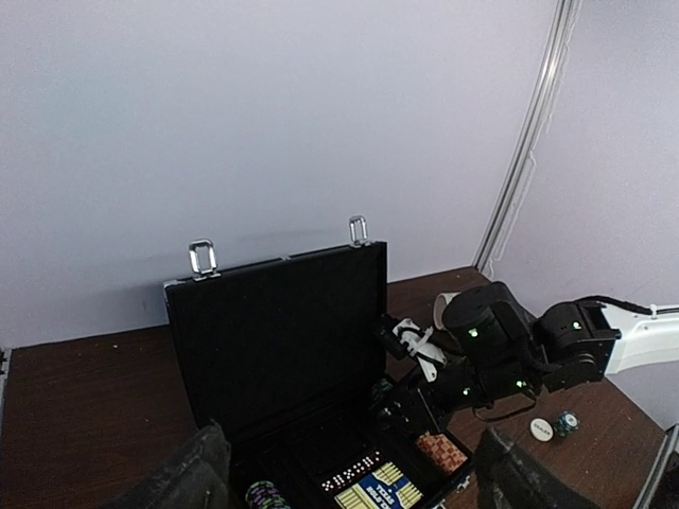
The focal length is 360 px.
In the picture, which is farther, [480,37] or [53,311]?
[480,37]

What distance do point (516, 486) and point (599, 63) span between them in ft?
3.121

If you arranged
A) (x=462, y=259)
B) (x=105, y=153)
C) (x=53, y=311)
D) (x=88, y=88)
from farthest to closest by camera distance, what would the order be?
(x=462, y=259), (x=53, y=311), (x=105, y=153), (x=88, y=88)

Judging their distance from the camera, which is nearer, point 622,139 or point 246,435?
point 246,435

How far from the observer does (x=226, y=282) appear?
1.176 feet

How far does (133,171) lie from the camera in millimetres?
423

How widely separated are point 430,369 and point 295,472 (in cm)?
20.6

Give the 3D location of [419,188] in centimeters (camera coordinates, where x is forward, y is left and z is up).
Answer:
(73.6, -15.1, 16.4)

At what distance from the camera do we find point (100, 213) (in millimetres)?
423

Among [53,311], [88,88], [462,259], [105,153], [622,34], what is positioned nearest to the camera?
[88,88]

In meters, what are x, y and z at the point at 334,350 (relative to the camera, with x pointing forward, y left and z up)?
(0.480, 0.018, -0.116)

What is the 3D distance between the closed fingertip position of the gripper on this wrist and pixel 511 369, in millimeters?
278

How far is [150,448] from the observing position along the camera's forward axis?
1.223 feet

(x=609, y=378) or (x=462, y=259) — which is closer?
(x=609, y=378)

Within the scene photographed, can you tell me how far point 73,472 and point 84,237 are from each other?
1.070 feet

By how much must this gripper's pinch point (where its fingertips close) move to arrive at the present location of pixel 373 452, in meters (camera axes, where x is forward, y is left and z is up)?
(0.333, -0.033, -0.192)

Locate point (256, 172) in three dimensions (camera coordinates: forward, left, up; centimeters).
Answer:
(52.9, 14.2, 14.4)

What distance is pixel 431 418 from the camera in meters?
0.358

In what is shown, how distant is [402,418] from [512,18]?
32.30 inches

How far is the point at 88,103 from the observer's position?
34.0 cm

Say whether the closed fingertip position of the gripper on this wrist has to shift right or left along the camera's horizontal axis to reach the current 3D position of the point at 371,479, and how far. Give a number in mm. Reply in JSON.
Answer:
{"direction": "right", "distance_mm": 28}

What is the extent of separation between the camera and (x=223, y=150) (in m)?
0.482

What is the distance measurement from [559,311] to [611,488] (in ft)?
1.353

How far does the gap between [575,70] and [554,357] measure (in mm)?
781

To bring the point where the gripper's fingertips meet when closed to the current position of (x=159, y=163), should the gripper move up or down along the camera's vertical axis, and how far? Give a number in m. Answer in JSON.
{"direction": "up", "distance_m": 0.195}

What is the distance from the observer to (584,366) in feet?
0.885

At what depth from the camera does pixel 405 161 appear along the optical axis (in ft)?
2.226
